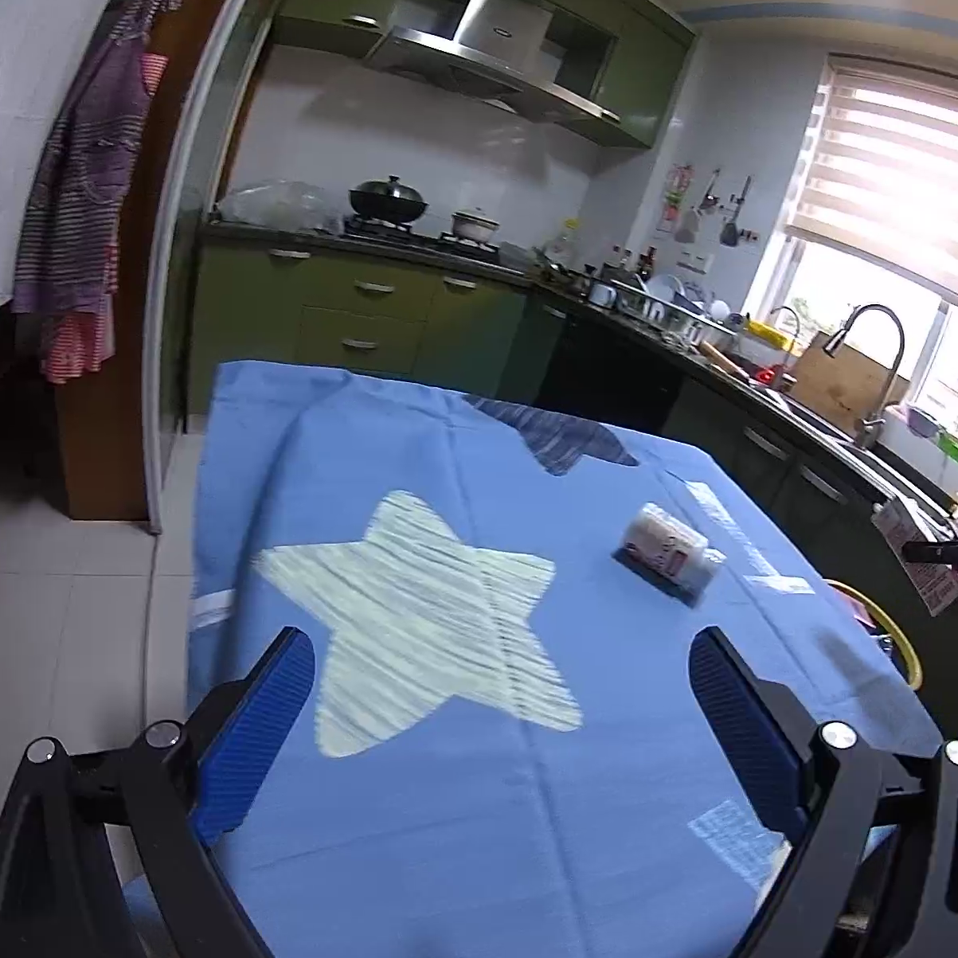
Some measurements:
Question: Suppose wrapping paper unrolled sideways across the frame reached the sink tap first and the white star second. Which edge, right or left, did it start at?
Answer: Right.

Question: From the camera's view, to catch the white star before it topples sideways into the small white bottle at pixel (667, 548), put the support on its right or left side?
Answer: Right.

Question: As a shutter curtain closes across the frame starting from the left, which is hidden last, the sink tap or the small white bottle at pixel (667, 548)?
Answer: The sink tap.

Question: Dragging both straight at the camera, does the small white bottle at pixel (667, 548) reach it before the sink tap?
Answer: Yes.

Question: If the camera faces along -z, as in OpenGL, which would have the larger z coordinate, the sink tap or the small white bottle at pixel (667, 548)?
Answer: The small white bottle.

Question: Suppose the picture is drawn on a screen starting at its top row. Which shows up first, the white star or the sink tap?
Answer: The sink tap.

